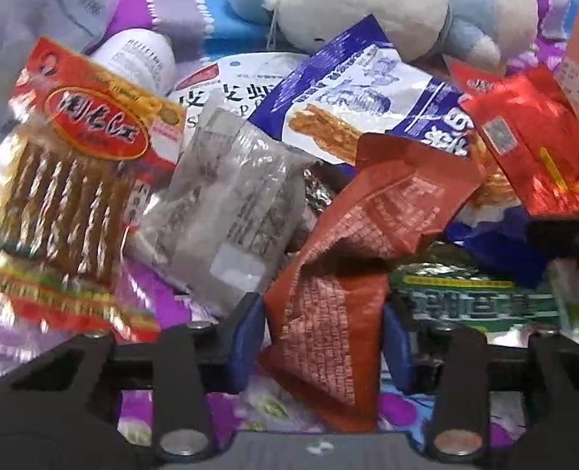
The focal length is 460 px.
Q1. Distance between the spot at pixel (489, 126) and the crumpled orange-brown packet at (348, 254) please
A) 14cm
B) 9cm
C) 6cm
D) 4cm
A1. B)

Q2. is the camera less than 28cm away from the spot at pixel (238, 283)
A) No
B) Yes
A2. B)

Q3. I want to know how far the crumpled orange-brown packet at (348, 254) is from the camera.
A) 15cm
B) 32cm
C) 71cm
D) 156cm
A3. A)

